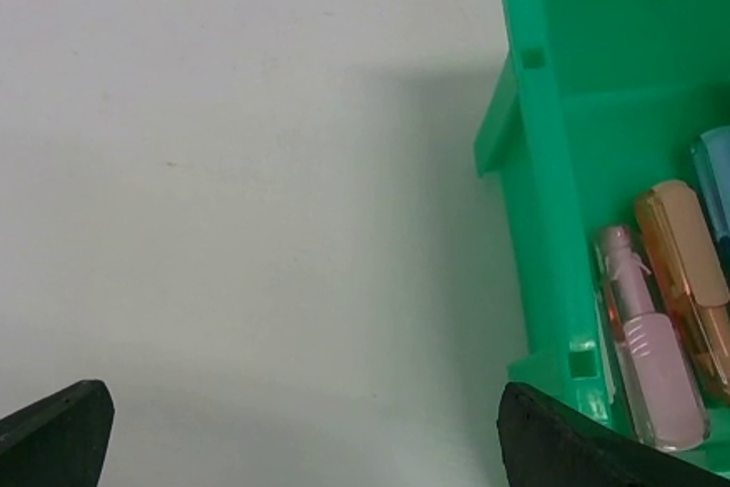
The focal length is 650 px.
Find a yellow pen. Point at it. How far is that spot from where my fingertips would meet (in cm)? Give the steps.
Where the fingertips would meet: pixel (300, 395), depth ≈ 14.9 cm
Yellow pen: pixel (679, 244), depth ≈ 23.4 cm
Ahead = object depth - fingertip depth = 23.4 - 14.9 = 8.5 cm
Right of the fingertips ≈ 13.3 cm
Down from the fingertips ≈ -4.5 cm
Straight-line distance = √(ahead² + right² + down²) = √(8.5² + 13.3² + (-4.5)²) = 16.4 cm
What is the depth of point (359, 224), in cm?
26.2
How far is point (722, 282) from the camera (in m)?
0.231
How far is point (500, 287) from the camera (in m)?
0.253
